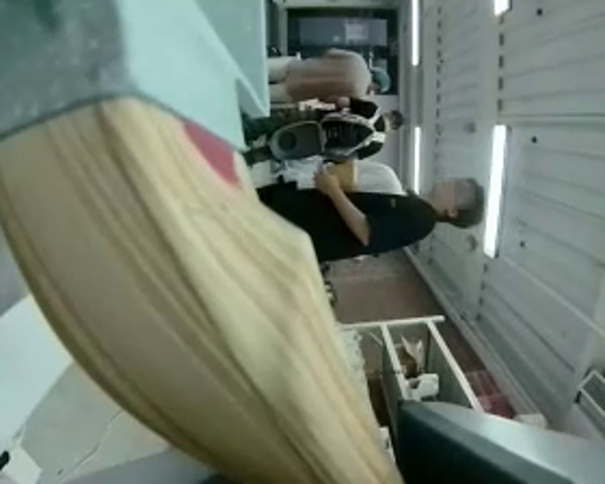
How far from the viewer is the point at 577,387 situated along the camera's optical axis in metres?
1.528

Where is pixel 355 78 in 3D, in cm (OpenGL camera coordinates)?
(41.8, 143.9, -267.6)

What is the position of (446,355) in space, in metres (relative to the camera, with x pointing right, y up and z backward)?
(1.054, -0.862, -2.180)

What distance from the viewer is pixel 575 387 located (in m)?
1.614

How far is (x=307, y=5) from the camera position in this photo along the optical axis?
5.224m

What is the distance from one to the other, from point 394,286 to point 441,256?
3.377 feet

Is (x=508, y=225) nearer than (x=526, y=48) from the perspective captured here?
No

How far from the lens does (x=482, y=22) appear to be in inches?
117.83

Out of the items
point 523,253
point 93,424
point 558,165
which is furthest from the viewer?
point 523,253

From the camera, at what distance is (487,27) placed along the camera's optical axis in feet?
9.506

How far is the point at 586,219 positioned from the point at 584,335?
909 millimetres

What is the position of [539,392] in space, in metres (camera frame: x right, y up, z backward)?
(2.151, -1.425, -2.322)

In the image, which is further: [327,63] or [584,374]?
[327,63]

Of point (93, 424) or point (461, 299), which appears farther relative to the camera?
point (461, 299)

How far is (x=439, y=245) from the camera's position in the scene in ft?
16.504

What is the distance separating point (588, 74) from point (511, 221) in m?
1.629

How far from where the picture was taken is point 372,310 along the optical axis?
13.934 ft

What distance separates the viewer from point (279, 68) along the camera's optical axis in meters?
2.819

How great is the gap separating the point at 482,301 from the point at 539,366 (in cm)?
126.9

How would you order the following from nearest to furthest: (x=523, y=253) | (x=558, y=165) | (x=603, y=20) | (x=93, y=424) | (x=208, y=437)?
(x=208, y=437) < (x=93, y=424) < (x=603, y=20) < (x=558, y=165) < (x=523, y=253)

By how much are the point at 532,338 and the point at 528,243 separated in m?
0.938

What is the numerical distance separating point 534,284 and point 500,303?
83.4 cm

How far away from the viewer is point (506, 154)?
2362 millimetres
